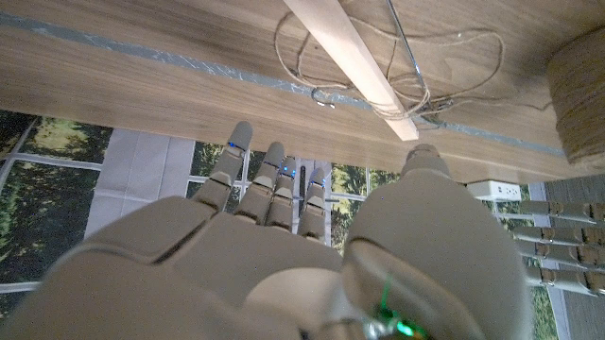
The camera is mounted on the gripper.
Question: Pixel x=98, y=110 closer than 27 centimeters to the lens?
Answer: No

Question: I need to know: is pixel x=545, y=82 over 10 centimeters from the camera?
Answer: Yes

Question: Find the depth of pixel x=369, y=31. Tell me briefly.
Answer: Its depth is about 19.4 centimeters.

